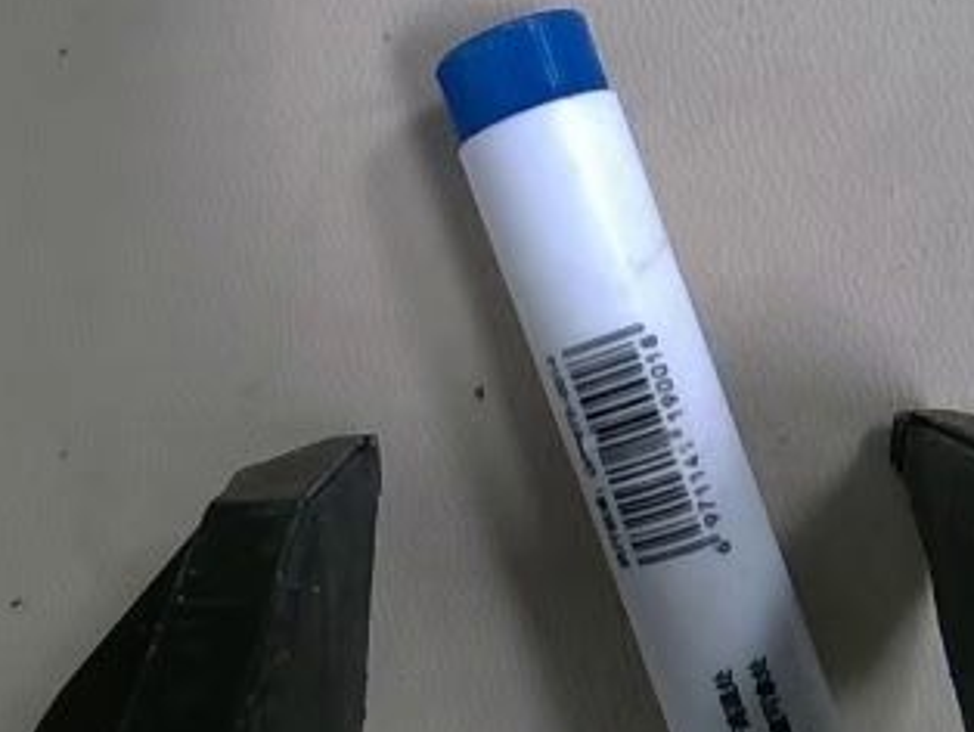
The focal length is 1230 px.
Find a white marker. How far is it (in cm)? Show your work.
Pixel: (628, 358)
Edges: (610, 564), (765, 508)
Apparent size = √((765 − 610)² + (564 − 508)²) = 165 px
Physical size ≈ 1.3 cm
Distance = focal length × physical size / apparent size = 1230 × 1.3 / 165 = 9.7 cm
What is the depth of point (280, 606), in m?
0.074
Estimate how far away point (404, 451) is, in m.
0.111
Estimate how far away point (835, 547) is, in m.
0.108
